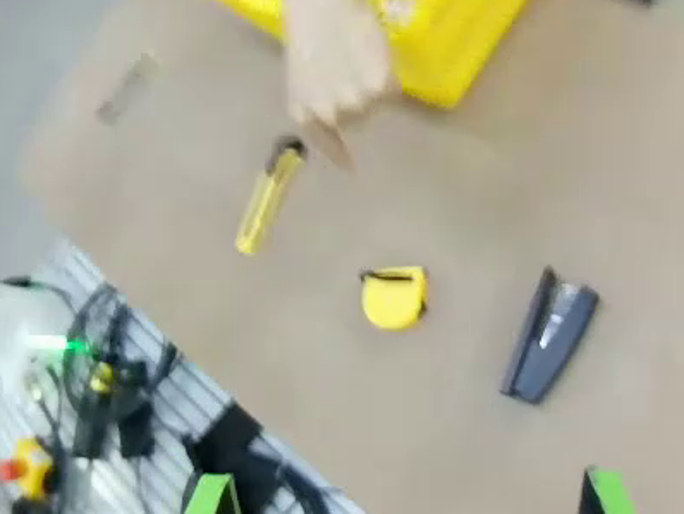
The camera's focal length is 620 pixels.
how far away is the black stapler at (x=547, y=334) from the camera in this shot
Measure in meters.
0.511

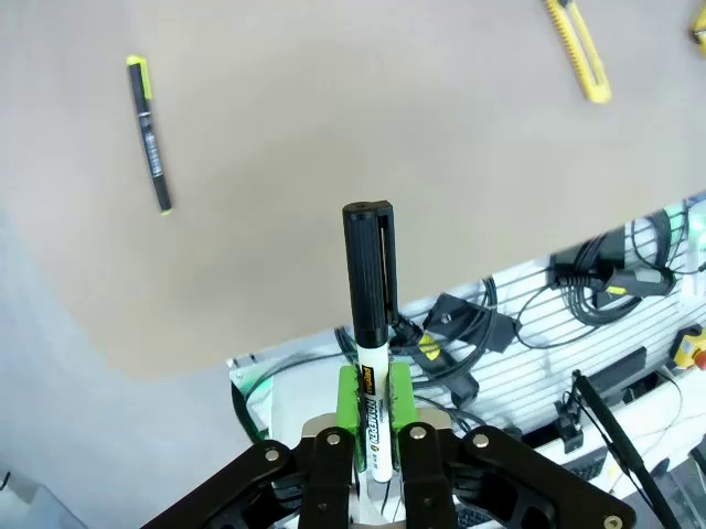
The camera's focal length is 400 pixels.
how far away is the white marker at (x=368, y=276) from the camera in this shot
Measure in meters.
0.122

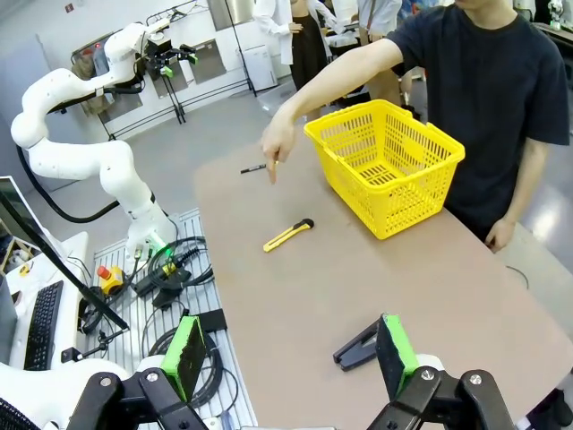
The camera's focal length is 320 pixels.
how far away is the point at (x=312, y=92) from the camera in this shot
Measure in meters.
0.699

